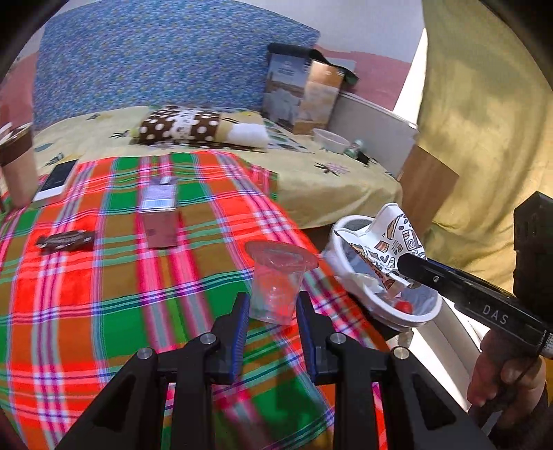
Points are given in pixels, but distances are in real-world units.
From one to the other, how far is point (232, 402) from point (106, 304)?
0.140 m

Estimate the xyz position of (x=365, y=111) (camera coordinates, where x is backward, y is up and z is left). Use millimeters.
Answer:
(-1033, 798, -555)

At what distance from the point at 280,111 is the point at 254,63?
16.82 inches

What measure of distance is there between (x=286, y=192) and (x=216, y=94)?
1.031 metres

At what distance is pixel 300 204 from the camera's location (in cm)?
67.9

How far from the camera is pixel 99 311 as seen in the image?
137 millimetres

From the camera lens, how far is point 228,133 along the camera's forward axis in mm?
651

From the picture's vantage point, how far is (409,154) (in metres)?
0.896

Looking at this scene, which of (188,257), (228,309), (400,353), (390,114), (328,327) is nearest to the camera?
(400,353)

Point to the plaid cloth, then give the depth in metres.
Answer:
[103,311], 0.139 metres

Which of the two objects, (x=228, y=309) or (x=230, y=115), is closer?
(x=228, y=309)

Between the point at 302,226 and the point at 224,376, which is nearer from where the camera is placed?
the point at 224,376

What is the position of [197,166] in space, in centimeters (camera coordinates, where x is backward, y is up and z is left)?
(-35.0, 13.8, 13.9)

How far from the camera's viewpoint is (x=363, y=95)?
1.047 m

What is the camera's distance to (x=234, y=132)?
0.659m

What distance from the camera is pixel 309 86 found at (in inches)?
36.82

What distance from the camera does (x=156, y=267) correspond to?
19.4cm

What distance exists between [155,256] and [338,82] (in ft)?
4.524
